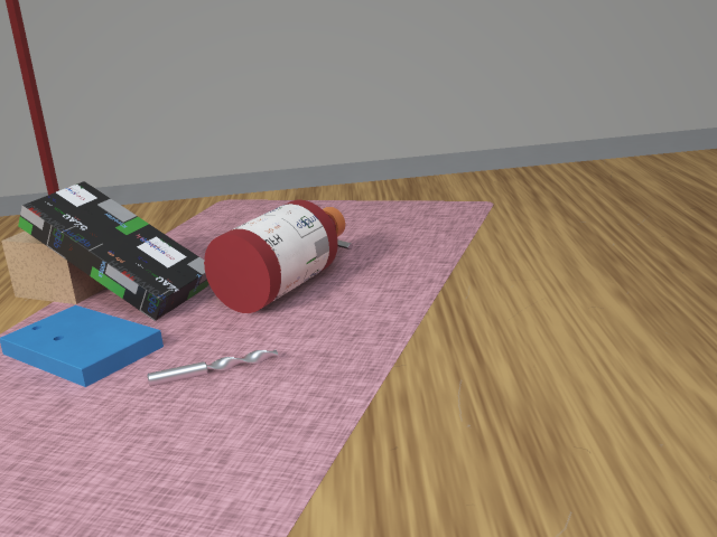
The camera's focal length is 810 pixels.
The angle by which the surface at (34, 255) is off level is 90°.
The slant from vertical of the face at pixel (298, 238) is 30°.
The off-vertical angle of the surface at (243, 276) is 0°.
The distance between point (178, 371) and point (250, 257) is 4.8 inches.
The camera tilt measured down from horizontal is 20°.
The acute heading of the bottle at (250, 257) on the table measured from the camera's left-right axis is 59°.
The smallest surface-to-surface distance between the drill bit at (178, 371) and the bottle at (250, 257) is 2.8 inches.
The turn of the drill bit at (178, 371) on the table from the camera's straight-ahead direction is 73°.
